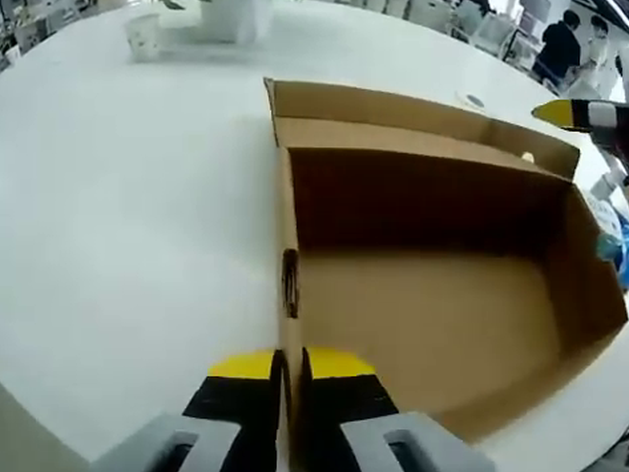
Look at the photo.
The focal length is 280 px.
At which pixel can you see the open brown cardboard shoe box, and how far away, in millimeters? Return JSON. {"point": [431, 305], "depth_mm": 195}
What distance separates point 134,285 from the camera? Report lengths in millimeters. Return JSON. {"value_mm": 177}
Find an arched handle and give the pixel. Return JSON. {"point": null}
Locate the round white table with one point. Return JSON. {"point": [85, 198]}
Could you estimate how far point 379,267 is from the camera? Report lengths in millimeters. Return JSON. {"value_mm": 207}
